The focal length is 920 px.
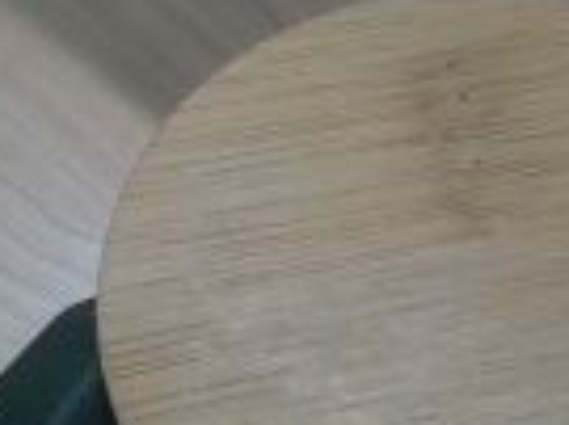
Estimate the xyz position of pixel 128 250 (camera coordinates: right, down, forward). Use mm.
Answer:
(-13, 3, 81)

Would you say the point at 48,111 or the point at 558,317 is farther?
the point at 48,111

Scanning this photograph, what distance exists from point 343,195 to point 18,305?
0.552 ft

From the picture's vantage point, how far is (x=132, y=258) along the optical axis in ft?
0.263

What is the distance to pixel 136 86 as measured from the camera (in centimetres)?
27.2

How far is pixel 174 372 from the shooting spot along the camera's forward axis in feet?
0.242

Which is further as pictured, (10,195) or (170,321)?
(10,195)

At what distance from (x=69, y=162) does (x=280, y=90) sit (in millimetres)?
178

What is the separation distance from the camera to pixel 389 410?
7.0 centimetres

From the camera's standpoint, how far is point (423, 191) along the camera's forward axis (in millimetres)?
82

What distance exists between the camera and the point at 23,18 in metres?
0.289

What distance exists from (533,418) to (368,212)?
2.3cm

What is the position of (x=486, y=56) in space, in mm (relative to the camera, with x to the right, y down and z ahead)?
(20, -15, 90)

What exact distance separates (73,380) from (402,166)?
0.112 ft

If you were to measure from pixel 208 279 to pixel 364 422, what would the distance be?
0.060 ft

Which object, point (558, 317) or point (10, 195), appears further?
point (10, 195)

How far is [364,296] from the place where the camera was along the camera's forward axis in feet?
0.249

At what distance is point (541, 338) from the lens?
2.86 inches

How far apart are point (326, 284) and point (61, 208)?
18.2 centimetres

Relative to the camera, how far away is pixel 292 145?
8.6cm

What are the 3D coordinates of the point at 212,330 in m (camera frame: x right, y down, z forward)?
(-0.006, 0.010, 0.075)
